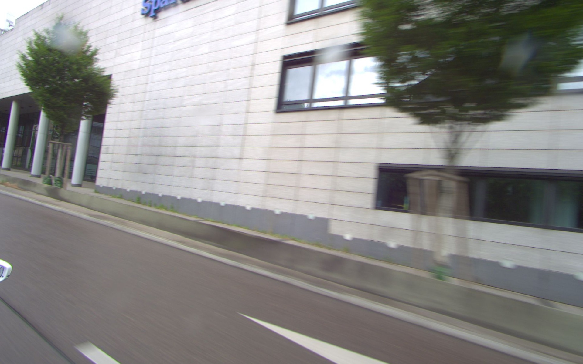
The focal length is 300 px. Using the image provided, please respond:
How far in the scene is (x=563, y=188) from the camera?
26.2 feet

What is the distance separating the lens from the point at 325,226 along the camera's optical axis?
10751 millimetres

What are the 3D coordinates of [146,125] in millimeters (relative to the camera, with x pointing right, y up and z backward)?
(-8311, 3542, -17041)

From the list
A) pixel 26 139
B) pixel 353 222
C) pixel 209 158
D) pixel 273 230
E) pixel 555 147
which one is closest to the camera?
pixel 555 147

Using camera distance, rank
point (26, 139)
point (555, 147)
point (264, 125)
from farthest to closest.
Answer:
point (26, 139) → point (264, 125) → point (555, 147)

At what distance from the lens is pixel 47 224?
7.08 metres

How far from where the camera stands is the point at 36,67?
40.3 feet

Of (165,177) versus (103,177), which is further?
(103,177)

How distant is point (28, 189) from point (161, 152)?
18.7ft

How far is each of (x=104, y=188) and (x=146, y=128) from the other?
4.96 metres

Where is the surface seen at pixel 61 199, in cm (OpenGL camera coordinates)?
(-841, -32, -1087)

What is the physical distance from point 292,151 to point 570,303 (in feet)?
29.9

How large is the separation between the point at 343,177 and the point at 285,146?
2.81 m

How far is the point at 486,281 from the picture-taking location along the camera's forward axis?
816 cm

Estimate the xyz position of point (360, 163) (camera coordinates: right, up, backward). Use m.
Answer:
(2.33, 0.88, -10.34)

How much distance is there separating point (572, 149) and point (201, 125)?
13.8m

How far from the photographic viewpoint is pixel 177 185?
15201 mm

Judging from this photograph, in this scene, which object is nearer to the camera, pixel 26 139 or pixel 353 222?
pixel 353 222

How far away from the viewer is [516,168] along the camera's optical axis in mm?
8096

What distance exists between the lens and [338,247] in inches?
411

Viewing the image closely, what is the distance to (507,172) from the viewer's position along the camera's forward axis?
26.4 ft

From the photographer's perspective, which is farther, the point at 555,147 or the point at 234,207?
the point at 234,207

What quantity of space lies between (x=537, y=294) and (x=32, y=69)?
1872cm
